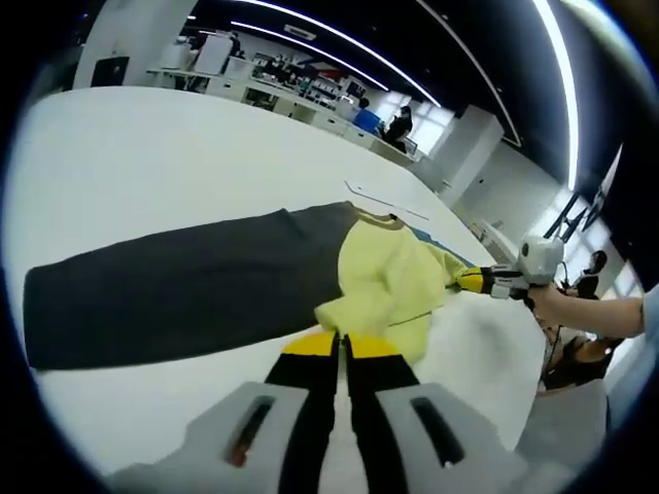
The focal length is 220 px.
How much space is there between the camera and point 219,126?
1.405ft

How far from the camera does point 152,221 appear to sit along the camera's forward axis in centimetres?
15.9

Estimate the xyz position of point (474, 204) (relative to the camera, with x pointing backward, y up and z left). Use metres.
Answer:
(-4.291, 0.873, -3.131)

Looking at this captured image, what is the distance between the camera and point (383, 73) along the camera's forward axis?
4.776m

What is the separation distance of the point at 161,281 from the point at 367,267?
222 mm

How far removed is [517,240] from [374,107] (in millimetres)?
5629

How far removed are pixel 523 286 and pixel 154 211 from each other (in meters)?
0.504

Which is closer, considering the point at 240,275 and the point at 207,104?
the point at 240,275

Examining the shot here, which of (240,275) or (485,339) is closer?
(240,275)

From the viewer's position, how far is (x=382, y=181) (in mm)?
663

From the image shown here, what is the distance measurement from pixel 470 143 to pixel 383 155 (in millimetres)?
2255

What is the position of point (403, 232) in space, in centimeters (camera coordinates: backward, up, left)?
(-39.2, 1.8, -11.9)

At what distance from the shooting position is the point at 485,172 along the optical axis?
4073mm

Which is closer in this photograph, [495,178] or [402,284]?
[402,284]

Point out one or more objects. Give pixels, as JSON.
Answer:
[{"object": "white table", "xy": [134, 175]}]

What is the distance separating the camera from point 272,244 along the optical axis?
0.734 feet

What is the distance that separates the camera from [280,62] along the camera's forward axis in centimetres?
398.3

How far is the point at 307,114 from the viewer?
2171mm
